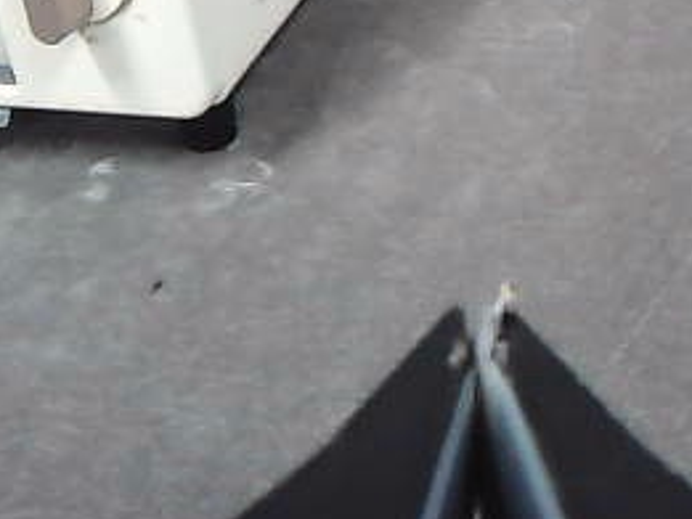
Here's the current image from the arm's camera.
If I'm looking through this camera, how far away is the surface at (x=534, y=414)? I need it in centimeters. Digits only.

10.3

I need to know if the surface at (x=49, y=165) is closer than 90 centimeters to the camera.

yes

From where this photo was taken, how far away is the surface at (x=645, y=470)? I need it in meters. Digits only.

0.094

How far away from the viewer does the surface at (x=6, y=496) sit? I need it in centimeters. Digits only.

29.3

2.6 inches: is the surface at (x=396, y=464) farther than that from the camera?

yes

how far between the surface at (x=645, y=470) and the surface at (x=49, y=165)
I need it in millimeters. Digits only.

334

